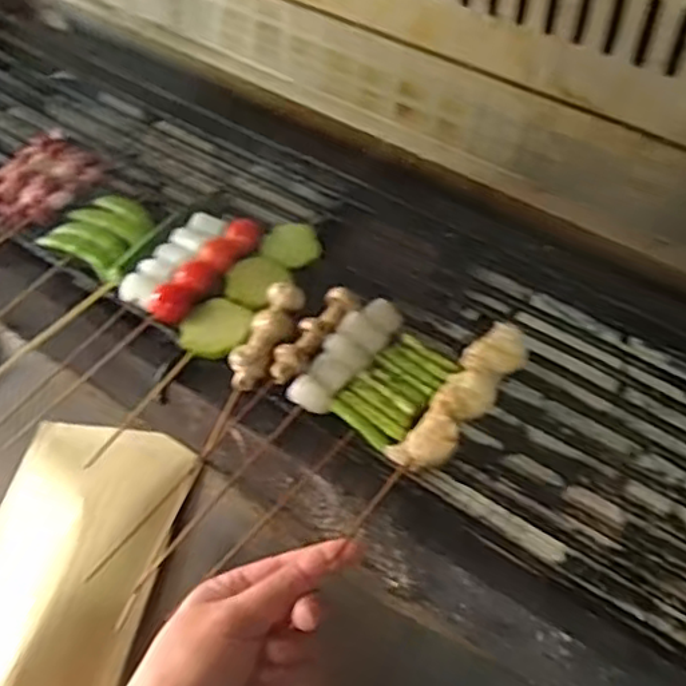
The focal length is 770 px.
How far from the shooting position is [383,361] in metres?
0.504

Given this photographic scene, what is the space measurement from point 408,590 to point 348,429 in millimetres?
149

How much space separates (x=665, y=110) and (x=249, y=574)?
371mm

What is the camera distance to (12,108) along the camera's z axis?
0.733m

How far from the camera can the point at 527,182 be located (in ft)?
1.929

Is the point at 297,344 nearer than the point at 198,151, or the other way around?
the point at 297,344

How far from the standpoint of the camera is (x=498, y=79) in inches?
21.24

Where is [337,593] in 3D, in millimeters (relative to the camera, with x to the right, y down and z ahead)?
(-4, 204, 632)

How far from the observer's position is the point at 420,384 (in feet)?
1.630

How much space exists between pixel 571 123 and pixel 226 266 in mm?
264

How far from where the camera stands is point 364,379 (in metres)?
0.496

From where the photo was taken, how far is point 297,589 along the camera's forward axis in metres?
0.380

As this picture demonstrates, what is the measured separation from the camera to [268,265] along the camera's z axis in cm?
55.4

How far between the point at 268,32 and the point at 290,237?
0.204 m

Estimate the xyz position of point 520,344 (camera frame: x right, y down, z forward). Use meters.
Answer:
(0.117, 0.001, 0.503)

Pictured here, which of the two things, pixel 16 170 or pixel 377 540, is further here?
pixel 16 170

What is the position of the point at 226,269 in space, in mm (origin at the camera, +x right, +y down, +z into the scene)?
(-83, -53, 557)

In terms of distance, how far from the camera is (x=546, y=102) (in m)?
0.539

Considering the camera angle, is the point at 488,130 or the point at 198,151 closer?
the point at 488,130

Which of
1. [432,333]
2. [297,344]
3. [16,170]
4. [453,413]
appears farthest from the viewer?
[16,170]

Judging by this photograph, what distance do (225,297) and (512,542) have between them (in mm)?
251

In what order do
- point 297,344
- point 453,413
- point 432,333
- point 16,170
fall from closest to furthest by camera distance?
point 453,413
point 297,344
point 432,333
point 16,170

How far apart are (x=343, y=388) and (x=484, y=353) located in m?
0.093
